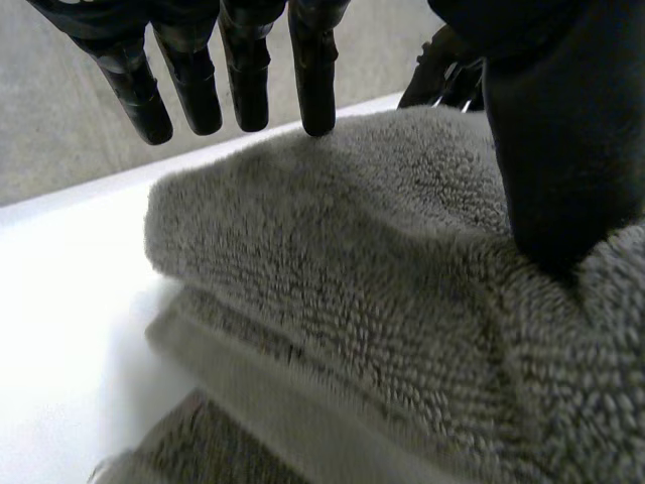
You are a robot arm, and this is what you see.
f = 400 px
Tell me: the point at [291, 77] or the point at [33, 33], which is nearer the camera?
point at [33, 33]
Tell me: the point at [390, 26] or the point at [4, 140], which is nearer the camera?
point at [4, 140]
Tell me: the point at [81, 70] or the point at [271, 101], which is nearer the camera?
point at [81, 70]
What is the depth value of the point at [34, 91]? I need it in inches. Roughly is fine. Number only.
21
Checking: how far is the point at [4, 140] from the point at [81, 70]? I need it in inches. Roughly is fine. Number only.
6
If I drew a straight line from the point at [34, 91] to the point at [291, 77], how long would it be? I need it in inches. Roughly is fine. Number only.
16
